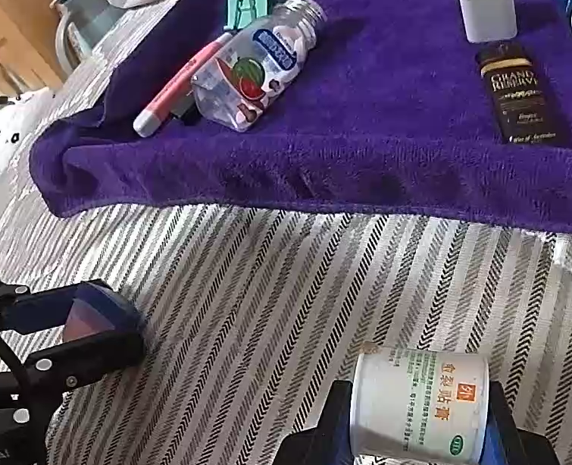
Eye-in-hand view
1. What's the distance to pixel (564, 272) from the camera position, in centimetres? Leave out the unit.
13.4
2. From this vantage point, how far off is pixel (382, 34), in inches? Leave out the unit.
9.5
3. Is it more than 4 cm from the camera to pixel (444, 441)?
Yes
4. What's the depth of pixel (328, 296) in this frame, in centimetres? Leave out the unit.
17.3
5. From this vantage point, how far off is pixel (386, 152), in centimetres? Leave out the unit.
14.8
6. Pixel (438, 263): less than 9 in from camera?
Yes
